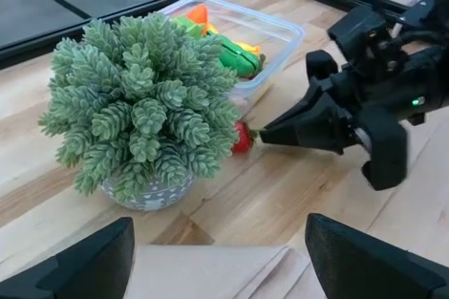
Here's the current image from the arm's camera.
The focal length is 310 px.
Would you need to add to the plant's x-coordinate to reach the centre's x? yes
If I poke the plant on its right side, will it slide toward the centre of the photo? no
